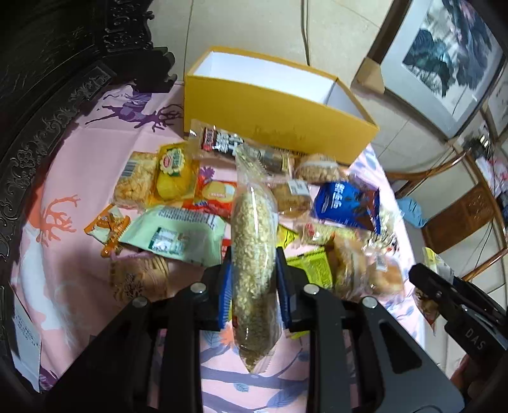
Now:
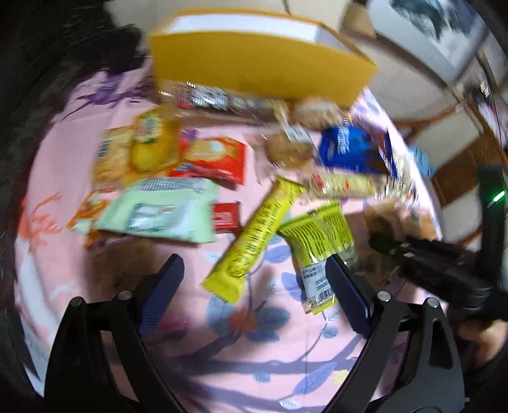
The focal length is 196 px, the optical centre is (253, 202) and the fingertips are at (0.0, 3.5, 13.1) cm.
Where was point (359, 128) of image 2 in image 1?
[354, 185]
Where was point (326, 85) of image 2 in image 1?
[331, 143]
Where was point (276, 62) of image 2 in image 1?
[290, 119]
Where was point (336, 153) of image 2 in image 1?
[329, 207]
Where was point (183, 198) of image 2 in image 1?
[198, 230]
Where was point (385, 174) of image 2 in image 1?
[370, 230]
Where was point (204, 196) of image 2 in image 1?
[215, 232]
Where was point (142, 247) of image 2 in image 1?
[157, 265]
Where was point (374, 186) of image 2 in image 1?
[359, 238]
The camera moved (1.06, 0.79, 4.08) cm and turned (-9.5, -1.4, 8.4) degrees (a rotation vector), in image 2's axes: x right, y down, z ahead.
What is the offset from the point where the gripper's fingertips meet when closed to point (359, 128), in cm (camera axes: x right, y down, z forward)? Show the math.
Same point in image 1: (354, 185)
Lens distortion: too large to triangulate
Estimated depth ≈ 25.0 cm
Right of the camera ≈ 16.1 cm
Down from the camera ≈ -11.1 cm
Offset = (right, down, depth) - fingertips = (16.1, -11.1, 25.0) - (0.0, 3.5, 13.1) = (16.1, -14.6, 11.9) cm
Is that point where the fingertips would close? no
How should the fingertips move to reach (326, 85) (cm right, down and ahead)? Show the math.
Same point in image 1: (331, 143)
Lens distortion: too large to triangulate
Estimated depth ≈ 24.5 cm
Right of the camera ≈ 11.2 cm
Down from the camera ≈ -17.8 cm
Offset = (right, down, depth) - fingertips = (11.2, -17.8, 24.5) - (0.0, 3.5, 13.1) = (11.2, -21.3, 11.4) cm
Is that point where the fingertips would close? no
